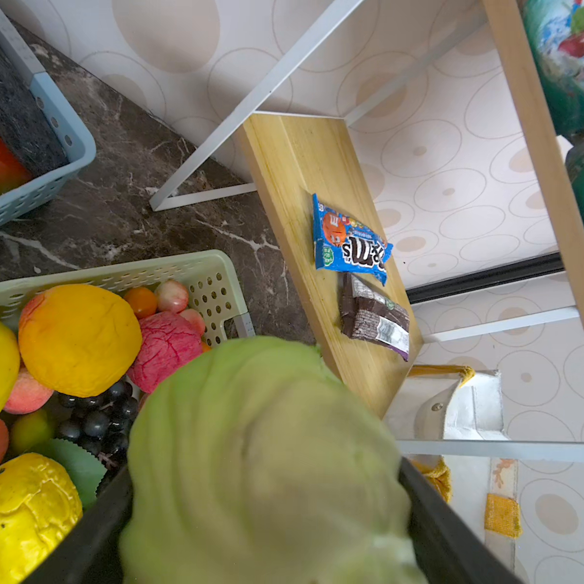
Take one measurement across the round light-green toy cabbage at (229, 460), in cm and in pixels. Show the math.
Real size ≈ 6.2 cm
Endpoints: (128, 460), (400, 460)
Size in pixels = 400 − 128 = 272 px
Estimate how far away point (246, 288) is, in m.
0.45
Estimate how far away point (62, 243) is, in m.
0.30
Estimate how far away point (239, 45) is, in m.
0.35
